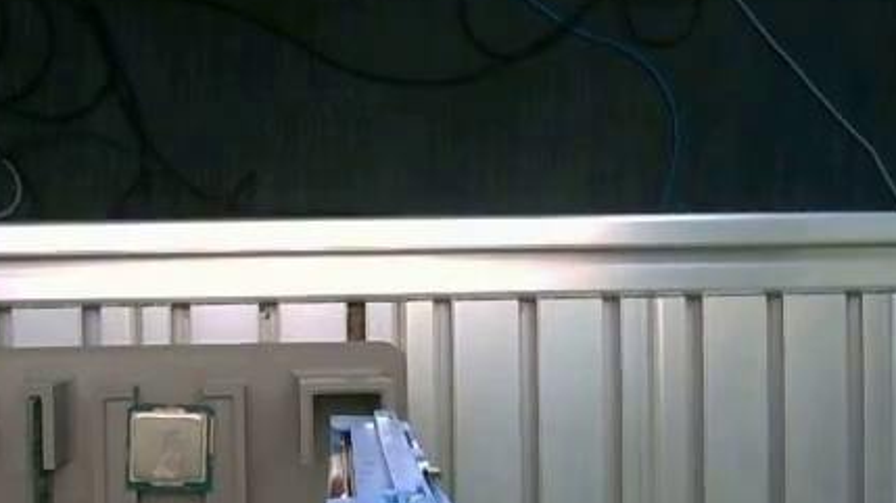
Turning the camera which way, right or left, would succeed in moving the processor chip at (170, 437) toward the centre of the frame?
Left
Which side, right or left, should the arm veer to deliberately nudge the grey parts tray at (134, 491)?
Left
